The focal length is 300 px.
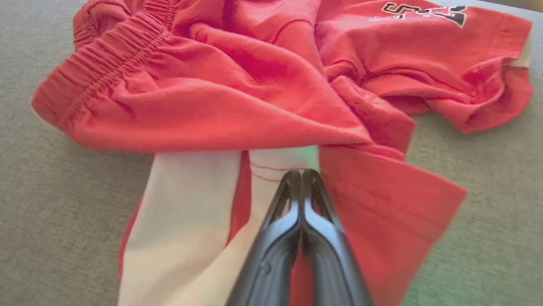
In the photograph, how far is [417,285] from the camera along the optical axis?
0.359 ft

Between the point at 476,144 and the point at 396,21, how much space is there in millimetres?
79

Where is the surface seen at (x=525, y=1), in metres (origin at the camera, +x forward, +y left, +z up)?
(0.411, -0.403, 0.238)

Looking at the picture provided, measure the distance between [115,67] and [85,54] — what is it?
0.012 metres

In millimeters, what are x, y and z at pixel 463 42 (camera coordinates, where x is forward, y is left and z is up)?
(158, -111, 63)

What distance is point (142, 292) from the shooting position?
0.336 feet

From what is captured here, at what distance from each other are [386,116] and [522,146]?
9.3cm

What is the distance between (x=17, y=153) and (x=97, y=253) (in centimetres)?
7.8

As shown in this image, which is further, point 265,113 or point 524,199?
point 524,199

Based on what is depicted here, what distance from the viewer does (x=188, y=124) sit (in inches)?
4.32

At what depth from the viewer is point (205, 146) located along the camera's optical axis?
4.12 inches

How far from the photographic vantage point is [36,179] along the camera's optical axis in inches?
5.83

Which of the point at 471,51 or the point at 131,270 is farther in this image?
the point at 471,51

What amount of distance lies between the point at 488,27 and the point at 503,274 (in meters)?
0.138

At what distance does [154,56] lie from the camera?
0.432 ft

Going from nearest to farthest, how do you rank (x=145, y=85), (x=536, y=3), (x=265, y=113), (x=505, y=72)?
(x=265, y=113) → (x=145, y=85) → (x=505, y=72) → (x=536, y=3)

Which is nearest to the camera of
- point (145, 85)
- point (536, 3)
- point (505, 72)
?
point (145, 85)

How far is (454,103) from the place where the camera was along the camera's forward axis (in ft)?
0.456

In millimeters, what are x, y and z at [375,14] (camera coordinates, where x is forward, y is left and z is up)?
(193, -72, 95)

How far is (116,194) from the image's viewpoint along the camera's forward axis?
0.140m

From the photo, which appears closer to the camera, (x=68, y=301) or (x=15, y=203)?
(x=68, y=301)

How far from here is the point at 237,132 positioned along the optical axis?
0.102 metres

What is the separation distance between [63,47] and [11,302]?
0.167 m
